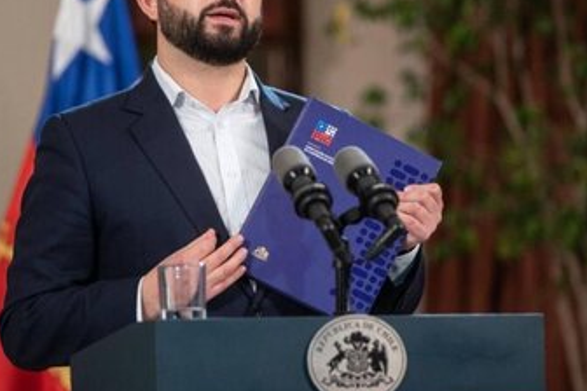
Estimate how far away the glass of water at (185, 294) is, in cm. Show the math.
Edge pixels: (182, 262), (182, 319)
Actual size across the line of sight ≈ 7.5 cm
Size in pixels = 319 - 262 = 57 px
Focal length ≈ 3170 px
Distance from the camera = focal length × actual size / size in pixels = 3170 × 7.5 / 57 = 417.1 cm
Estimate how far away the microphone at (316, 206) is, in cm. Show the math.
Edge pixels: (282, 146), (348, 265)
Actual size across the line of sight ≈ 17.0 cm
Size in pixels = √((348 - 282)² + (265 - 146)²) = 136 px
Distance from the camera = focal length × actual size / size in pixels = 3170 × 17.0 / 136 = 396.2 cm
